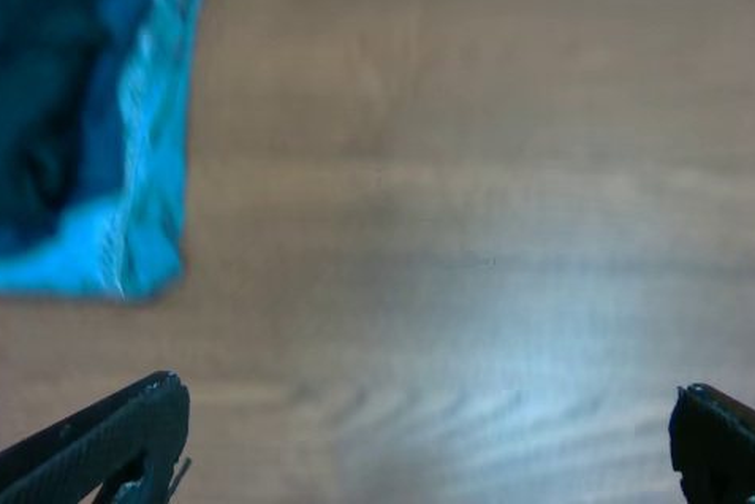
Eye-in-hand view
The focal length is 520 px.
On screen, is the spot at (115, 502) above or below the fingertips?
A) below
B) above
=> A)
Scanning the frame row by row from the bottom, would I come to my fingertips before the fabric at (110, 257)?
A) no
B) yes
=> B)
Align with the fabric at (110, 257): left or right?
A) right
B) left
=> B)
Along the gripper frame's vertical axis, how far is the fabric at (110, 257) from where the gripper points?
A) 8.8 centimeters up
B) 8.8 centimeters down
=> B)
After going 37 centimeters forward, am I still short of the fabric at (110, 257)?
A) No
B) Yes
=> A)
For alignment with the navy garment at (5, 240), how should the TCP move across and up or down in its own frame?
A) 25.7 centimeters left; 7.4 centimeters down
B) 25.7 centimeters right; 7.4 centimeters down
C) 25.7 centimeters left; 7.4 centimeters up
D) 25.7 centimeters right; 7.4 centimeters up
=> A)
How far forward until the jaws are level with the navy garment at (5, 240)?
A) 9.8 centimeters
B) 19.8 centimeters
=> B)
